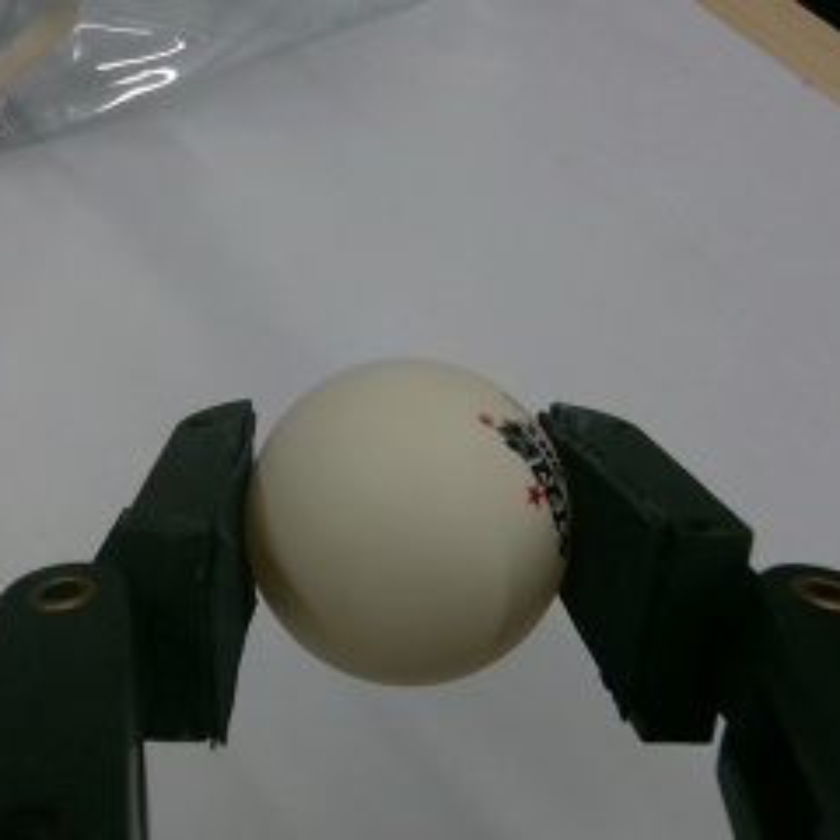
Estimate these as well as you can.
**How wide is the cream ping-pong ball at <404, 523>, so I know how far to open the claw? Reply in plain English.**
The breadth of the cream ping-pong ball at <404, 523> is about 1.4 inches.

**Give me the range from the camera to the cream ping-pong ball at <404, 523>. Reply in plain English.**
From the viewpoint of this photo, the cream ping-pong ball at <404, 523> is 2.9 inches away.

